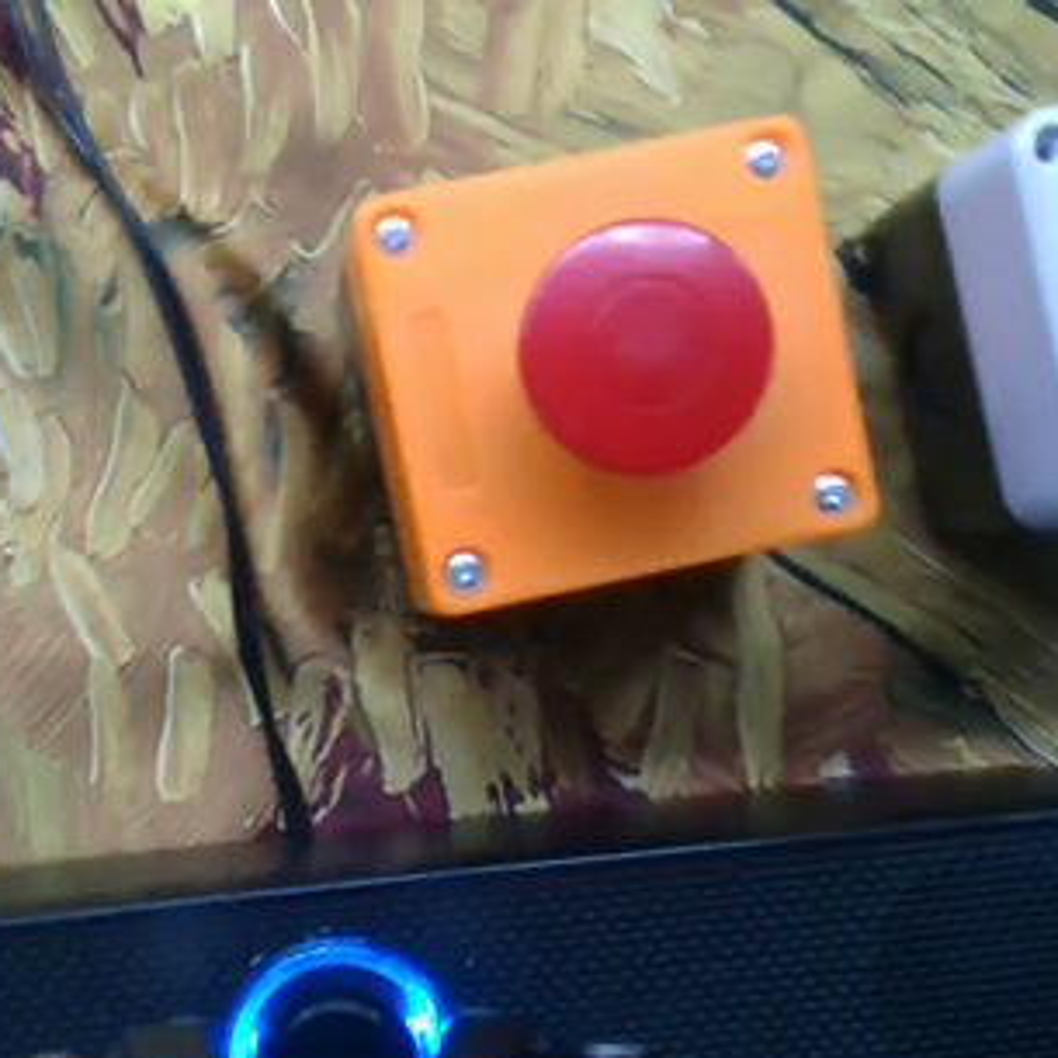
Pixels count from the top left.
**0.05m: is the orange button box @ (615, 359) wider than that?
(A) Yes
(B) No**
A

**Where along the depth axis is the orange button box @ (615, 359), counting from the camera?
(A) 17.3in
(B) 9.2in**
B

